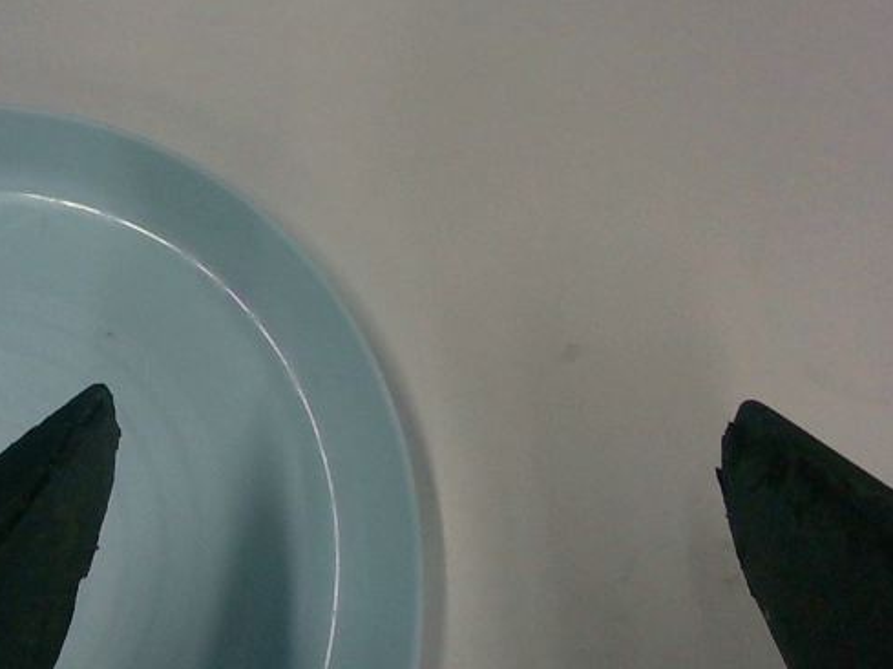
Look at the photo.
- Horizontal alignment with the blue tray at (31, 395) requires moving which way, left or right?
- I'd say left.
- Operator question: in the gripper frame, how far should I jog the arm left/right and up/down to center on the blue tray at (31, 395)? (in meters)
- It's 0.074 meters left and 0.030 meters down.
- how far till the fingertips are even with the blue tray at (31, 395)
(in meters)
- The blue tray at (31, 395): 0.036 meters.
